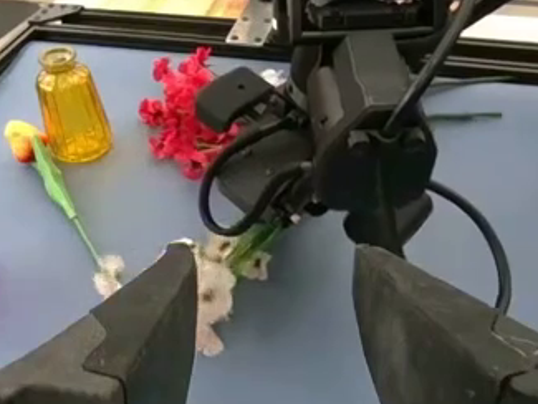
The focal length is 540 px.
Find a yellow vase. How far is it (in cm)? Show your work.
Position in the image: (70, 103)
Edges: (57, 49), (86, 161)
Size in the image = √((86 - 57)² + (161 - 49)²) = 116 px
Physical size ≈ 11.4 cm
Depth = focal length · physical size / size in the image = 540 · 11.4 / 116 = 53.1 cm
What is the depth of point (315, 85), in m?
0.27
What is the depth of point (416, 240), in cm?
45.1
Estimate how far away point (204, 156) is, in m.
0.51
